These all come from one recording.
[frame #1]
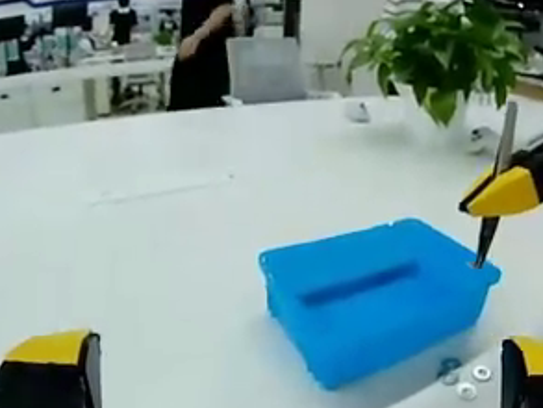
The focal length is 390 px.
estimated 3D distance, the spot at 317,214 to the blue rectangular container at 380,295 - 18cm
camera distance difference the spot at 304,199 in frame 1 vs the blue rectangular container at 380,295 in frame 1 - 21cm
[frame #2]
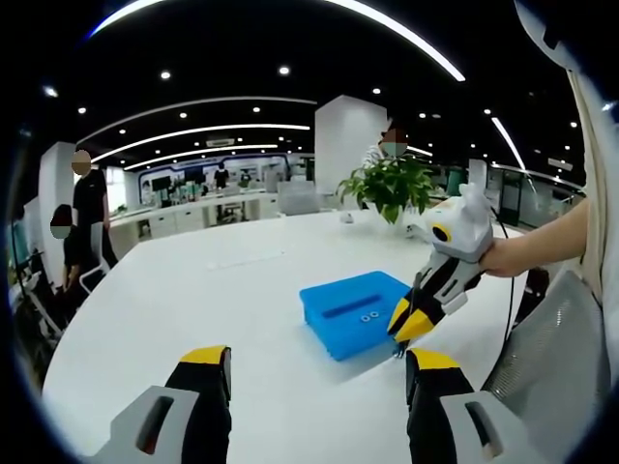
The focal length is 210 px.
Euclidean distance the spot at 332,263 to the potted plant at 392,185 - 36cm
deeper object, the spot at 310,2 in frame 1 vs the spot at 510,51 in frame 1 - The spot at 310,2 in frame 1
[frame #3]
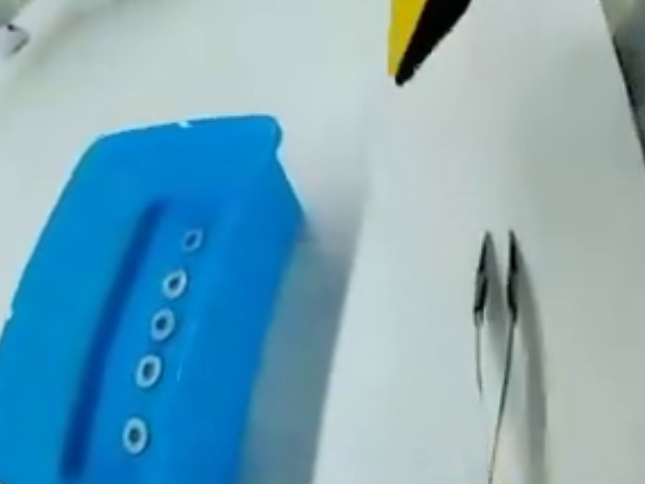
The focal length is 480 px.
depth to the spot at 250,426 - 18cm
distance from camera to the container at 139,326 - 22cm
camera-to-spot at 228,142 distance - 21cm
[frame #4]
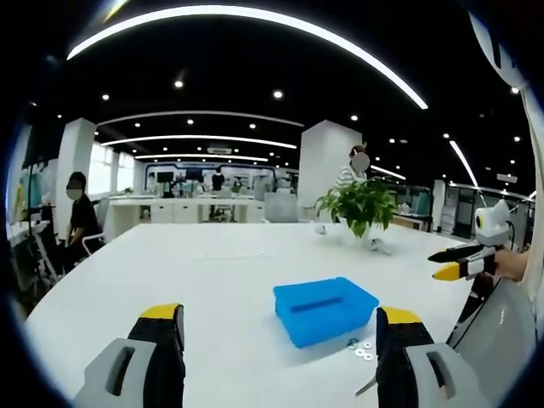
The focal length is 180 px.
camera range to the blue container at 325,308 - 33cm
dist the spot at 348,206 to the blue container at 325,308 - 52cm
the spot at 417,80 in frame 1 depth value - 69cm
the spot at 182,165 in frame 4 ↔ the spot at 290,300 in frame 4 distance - 564cm
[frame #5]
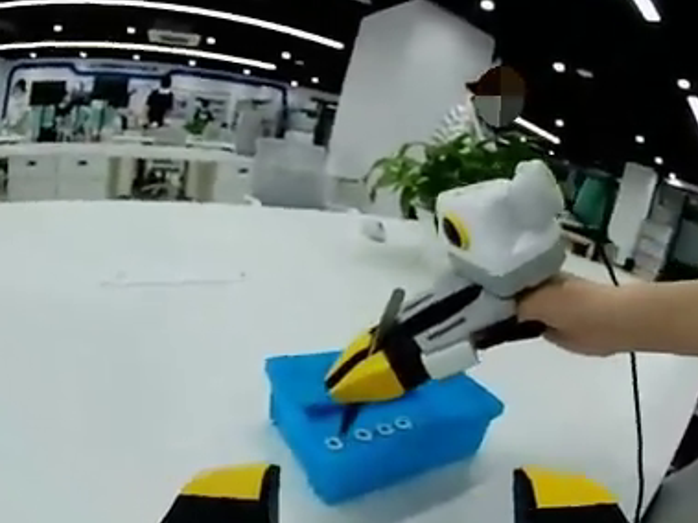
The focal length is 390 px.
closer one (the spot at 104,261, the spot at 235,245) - The spot at 104,261
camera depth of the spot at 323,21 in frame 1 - 317cm
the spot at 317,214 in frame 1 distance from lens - 51cm
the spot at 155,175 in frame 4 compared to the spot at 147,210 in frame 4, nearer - The spot at 147,210 in frame 4
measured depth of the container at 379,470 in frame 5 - 24cm
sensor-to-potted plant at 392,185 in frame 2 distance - 66cm
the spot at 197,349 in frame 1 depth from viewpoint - 29cm
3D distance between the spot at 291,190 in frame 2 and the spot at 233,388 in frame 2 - 211cm
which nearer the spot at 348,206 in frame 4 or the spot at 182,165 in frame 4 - The spot at 348,206 in frame 4
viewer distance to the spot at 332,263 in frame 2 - 55cm
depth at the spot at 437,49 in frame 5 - 289cm
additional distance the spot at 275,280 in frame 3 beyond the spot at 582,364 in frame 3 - 6cm
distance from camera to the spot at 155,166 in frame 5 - 412cm
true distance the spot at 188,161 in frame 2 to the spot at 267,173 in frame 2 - 290cm
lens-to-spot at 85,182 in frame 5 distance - 206cm
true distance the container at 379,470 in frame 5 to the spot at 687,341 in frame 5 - 24cm
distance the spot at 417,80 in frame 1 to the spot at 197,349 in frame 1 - 63cm
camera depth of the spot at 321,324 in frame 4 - 22cm
